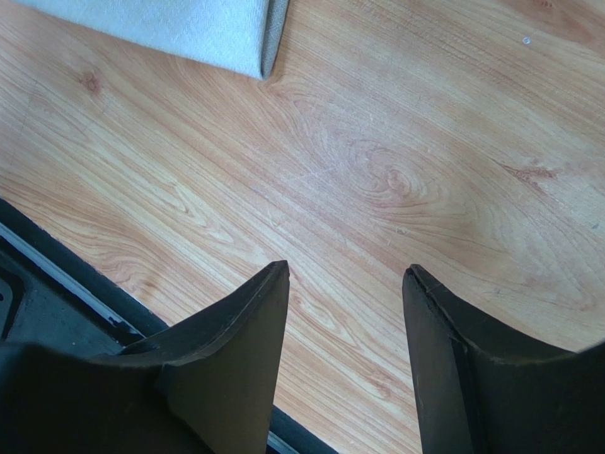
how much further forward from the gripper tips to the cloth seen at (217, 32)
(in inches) 5.5 inches forward.
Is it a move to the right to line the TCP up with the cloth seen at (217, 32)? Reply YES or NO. NO
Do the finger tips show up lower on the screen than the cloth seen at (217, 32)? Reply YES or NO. YES.
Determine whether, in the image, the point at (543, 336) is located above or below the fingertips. Below.
